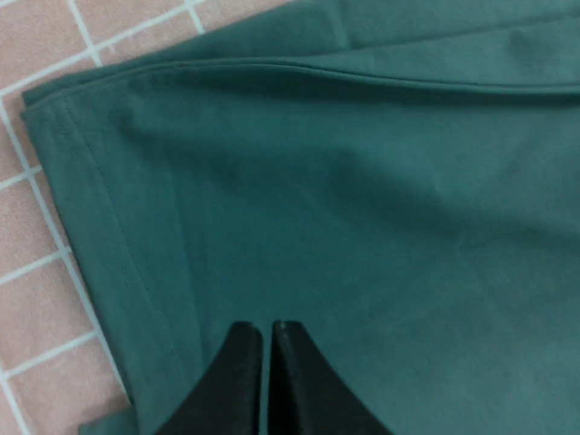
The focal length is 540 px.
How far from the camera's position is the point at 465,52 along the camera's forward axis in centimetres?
23.2

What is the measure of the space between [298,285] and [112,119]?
0.105m

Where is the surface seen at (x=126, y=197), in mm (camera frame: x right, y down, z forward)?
(-68, -8, 223)

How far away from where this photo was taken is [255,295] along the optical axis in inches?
8.85

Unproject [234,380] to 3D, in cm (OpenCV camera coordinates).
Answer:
(-0.9, 2.7, 8.8)

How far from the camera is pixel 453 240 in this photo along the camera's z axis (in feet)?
0.742

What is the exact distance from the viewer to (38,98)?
0.230 metres

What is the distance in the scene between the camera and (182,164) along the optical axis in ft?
0.747

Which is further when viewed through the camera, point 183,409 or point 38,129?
point 38,129

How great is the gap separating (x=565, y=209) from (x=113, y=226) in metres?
0.185

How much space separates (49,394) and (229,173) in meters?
0.120

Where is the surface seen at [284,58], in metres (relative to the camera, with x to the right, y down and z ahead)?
(-0.002, -0.066, 0.228)

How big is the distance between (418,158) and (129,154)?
0.119 metres

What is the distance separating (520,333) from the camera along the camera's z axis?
0.744ft

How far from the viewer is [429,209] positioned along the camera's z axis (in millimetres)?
224

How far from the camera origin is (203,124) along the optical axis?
228 mm

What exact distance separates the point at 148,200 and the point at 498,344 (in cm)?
15.4

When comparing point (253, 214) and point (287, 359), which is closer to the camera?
point (287, 359)

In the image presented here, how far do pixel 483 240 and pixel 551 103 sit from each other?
0.207ft

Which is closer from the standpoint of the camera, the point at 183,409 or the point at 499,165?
the point at 183,409

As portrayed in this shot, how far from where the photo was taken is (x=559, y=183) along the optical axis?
0.231 metres
